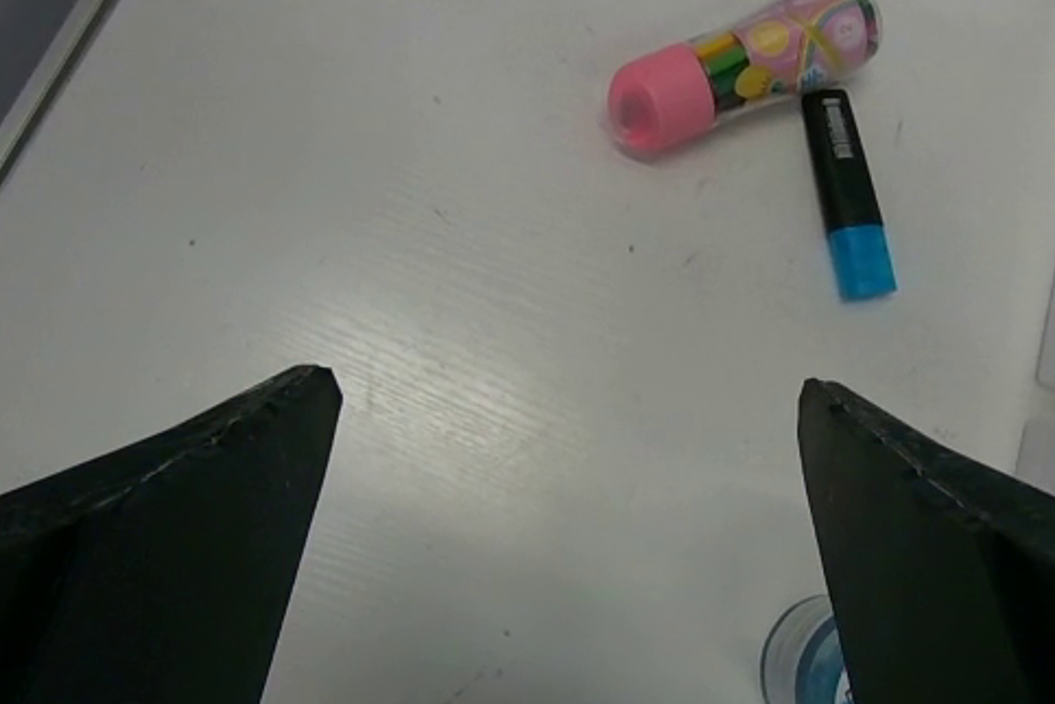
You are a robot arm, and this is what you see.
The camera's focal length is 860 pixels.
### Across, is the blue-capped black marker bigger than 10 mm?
yes

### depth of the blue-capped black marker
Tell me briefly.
Roughly 405 mm.

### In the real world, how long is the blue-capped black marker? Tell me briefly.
around 104 mm

